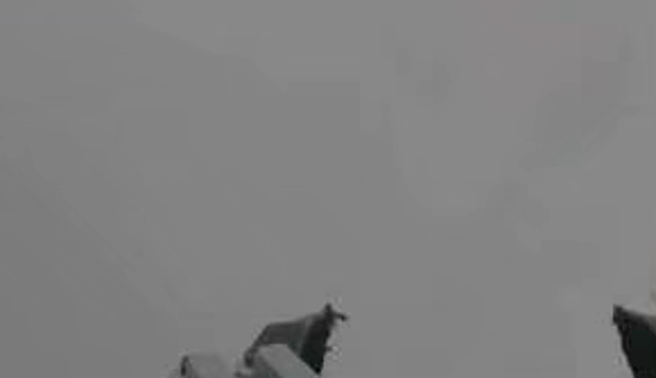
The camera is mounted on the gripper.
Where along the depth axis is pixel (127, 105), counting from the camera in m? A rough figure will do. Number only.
0.65
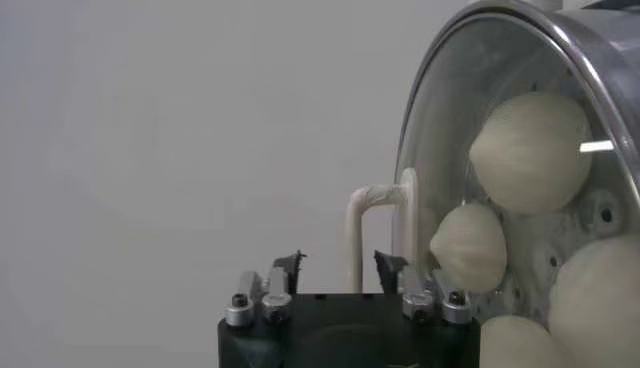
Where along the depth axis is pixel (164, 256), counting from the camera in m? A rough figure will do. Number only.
0.52
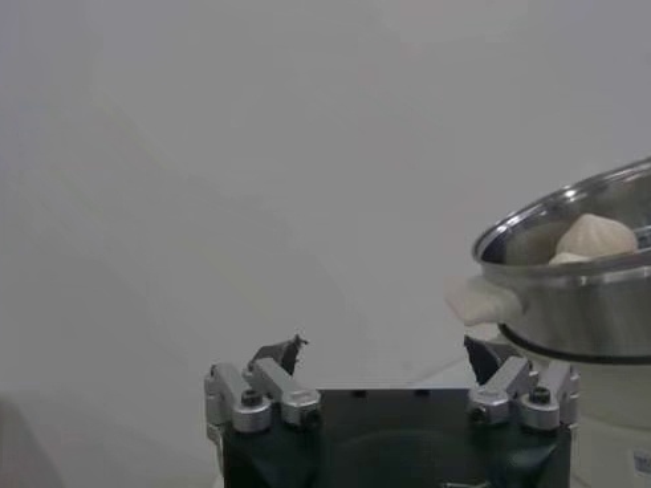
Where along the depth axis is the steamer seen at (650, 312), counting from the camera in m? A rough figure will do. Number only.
0.25
